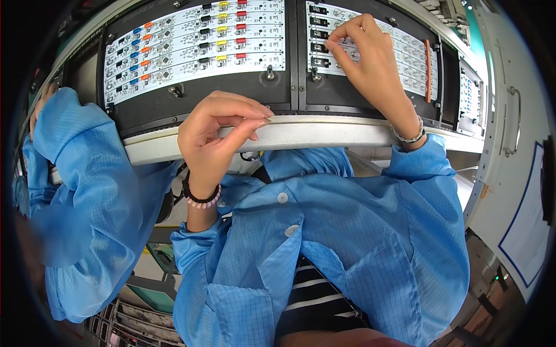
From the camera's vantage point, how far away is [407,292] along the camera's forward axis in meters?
0.105

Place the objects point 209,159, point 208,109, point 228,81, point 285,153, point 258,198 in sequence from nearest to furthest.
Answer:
point 208,109, point 209,159, point 228,81, point 258,198, point 285,153

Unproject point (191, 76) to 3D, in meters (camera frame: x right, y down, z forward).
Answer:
(-0.122, -0.135, 0.178)

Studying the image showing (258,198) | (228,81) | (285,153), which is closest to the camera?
(228,81)

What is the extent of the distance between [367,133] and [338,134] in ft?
0.166

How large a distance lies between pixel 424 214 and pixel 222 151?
0.258m

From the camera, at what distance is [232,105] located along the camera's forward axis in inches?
4.93

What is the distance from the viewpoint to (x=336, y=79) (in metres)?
0.212

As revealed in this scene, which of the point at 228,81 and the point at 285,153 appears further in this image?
the point at 285,153

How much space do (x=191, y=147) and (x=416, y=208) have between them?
27.8 cm

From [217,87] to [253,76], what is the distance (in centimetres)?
4.8

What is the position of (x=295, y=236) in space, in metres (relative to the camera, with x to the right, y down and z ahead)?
(0.011, 0.058, 0.176)

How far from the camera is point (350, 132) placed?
239 millimetres

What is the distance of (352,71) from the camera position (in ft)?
0.560

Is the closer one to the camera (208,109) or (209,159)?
(208,109)

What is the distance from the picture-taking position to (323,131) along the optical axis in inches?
9.16

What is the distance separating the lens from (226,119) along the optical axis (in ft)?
0.576

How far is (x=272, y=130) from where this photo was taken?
0.228 meters

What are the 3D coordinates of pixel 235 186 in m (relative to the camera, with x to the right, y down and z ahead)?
(-0.121, 0.015, 0.424)

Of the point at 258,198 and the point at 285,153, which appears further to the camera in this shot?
the point at 285,153

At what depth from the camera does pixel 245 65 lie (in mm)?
187

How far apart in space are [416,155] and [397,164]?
0.040m

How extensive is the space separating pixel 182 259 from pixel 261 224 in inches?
7.09
